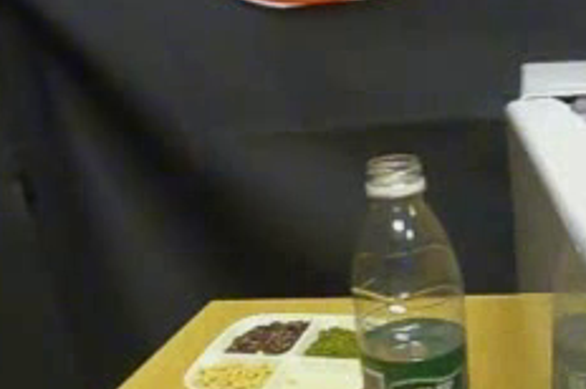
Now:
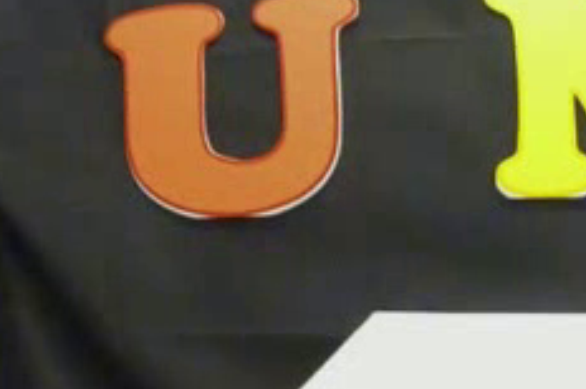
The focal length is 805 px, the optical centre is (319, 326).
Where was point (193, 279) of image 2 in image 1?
[280, 74]
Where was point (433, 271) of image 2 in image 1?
[553, 54]
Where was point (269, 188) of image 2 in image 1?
out of view
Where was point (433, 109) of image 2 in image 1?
out of view
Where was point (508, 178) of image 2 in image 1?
out of view
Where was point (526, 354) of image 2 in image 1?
out of view
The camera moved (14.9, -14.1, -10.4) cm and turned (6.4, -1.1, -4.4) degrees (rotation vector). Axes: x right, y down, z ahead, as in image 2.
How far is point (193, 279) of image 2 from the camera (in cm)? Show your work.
Same point in image 1: (280, 74)
Lens distortion: too large to triangulate
Depth by eye ≈ 94.9 cm
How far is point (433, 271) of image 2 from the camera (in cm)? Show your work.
Same point in image 1: (553, 54)
Lens distortion: too large to triangulate
Depth by eye ≈ 89.1 cm
